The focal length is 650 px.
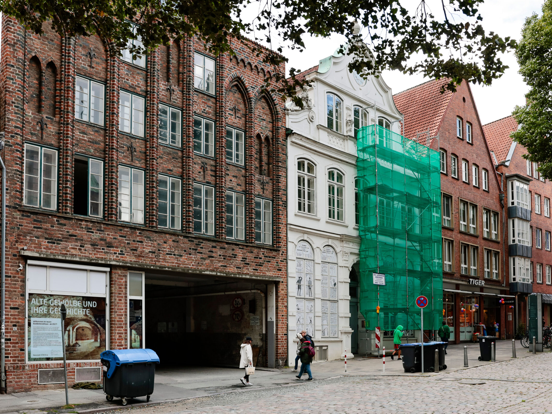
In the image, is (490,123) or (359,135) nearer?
(359,135)

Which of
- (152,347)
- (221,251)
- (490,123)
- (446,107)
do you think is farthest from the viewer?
(490,123)

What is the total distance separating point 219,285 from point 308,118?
7.64 m

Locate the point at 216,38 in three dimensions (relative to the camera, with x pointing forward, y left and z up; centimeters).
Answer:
(1067, 99, 278)

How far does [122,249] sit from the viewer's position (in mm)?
18752

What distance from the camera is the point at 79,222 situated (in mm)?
17727

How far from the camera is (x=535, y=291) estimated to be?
45273mm

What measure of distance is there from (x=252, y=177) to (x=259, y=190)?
2.27 feet

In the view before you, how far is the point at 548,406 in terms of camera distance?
42.5 ft

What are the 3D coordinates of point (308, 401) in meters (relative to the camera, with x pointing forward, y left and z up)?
(14.35, -0.73, -4.32)

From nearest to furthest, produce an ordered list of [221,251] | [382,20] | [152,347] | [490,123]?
[382,20] → [221,251] → [152,347] → [490,123]

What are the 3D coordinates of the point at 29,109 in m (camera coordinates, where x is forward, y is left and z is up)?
(17.17, 6.55, 2.58)

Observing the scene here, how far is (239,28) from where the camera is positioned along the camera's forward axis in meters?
10.9

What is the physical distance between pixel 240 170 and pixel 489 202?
23.5 meters

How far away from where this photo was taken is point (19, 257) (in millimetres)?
16329

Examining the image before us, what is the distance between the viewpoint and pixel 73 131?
18.0 meters

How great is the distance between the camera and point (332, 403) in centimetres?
1376

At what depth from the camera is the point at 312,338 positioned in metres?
24.8

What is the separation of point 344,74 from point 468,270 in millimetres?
16041

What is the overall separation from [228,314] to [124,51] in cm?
1060

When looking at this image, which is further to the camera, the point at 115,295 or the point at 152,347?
the point at 152,347

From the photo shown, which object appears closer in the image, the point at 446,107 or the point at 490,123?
the point at 446,107

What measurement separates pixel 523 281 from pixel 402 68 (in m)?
36.5
